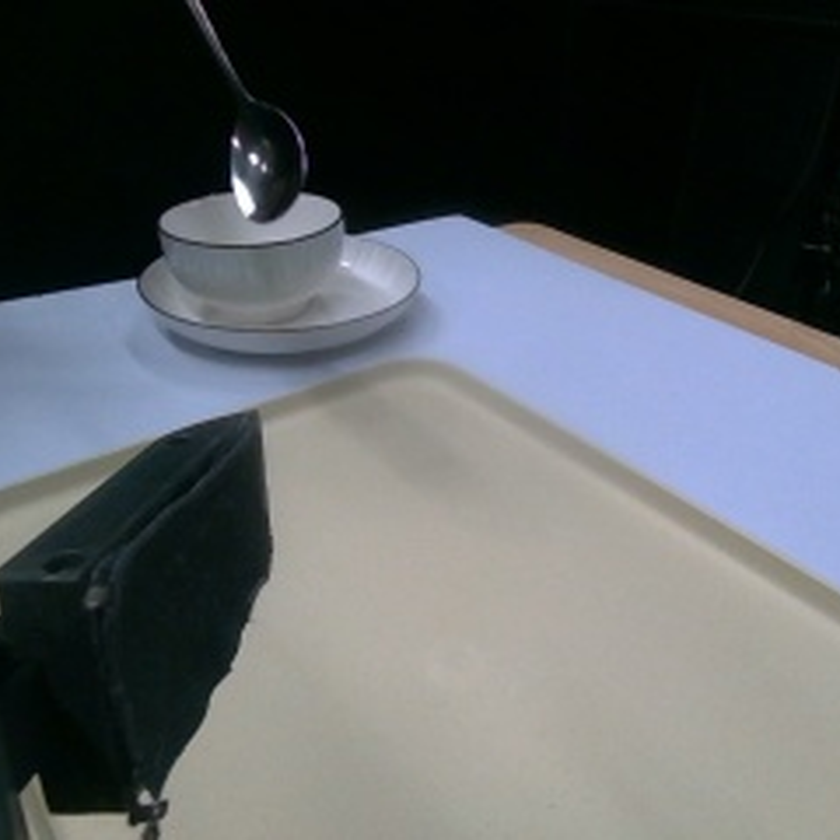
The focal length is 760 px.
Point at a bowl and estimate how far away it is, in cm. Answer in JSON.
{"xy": [253, 267], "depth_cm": 44.3}
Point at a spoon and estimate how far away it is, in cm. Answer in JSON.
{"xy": [271, 159], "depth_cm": 29.4}
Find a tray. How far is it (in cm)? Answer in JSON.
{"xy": [544, 663], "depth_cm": 27.5}
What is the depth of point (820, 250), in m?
1.837
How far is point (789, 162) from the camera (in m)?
1.451
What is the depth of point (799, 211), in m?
1.521
